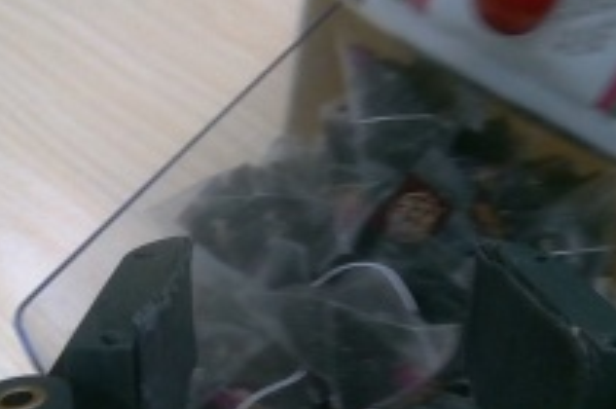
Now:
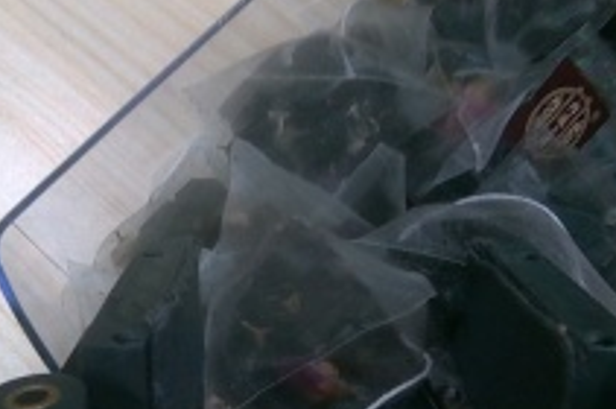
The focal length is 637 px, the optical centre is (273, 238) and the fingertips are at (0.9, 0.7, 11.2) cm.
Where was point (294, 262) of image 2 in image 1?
[223, 324]
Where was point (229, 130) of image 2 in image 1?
[184, 233]
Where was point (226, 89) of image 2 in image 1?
[179, 205]
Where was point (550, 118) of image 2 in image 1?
[404, 214]
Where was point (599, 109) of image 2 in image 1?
[444, 206]
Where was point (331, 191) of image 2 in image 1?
[254, 275]
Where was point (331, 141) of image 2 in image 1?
[254, 239]
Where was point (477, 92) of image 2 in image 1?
[352, 198]
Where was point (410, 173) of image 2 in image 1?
[309, 259]
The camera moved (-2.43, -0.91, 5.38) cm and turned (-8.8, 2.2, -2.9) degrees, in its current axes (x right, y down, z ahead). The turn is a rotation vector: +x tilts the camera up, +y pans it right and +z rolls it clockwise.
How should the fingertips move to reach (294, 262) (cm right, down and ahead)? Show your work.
Match in image 1: (223, 324)
Lens distortion: small
With the camera's turn undone = (223, 324) rotated by (8.8, -2.2, 2.9) degrees = (197, 223)
Parallax in x = 197 - 294 = -97 px
Pixels from centre = 197 - 273 = -76 px
Depth = (focal length * move right - pixels from centre * move ahead) / parallax = (637 * (-2.43) - (-76) * 5.38) / (-97) = (-1547.91 - (-408.88)) / (-97) = -1139.03 / (-97) = 11.7 cm
Right of the camera = (x - centre x) * depth / focal length = (294 - 273) * 11.7 / 637 = 0.4 cm
Down from the camera = (y - centre y) * depth / focal length = (262 - 238) * 11.7 / 637 = 0.4 cm
From the fingertips = (right, down, depth) - fingertips = (0.4, 0.4, 11.7) - (0.9, 0.7, 11.2) = (-0.5, -0.3, 0.5) cm
Is that point where the fingertips would close? maybe
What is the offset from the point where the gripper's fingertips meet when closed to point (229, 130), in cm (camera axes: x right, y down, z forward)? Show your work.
Match in image 1: (184, 233)
Lens distortion: small
With the camera's turn undone = (184, 233) rotated by (8.8, -2.2, 2.9) degrees = (160, 129)
Parallax in x = 160 - 229 = -69 px
Pixels from centre = 160 - 273 = -113 px
Depth = (focal length * move right - pixels from centre * move ahead) / parallax = (637 * (-2.43) - (-113) * 5.38) / (-69) = (-1547.91 - (-607.94)) / (-69) = -939.97 / (-69) = 13.6 cm
Right of the camera = (x - centre x) * depth / focal length = (229 - 273) * 13.6 / 637 = -0.9 cm
Down from the camera = (y - centre y) * depth / focal length = (130 - 238) * 13.6 / 637 = -2.3 cm
From the fingertips = (right, down, depth) - fingertips = (-0.9, -2.3, 13.6) - (0.9, 0.7, 11.2) = (-1.8, -3.0, 2.4) cm
Is that point where the fingertips would close? no
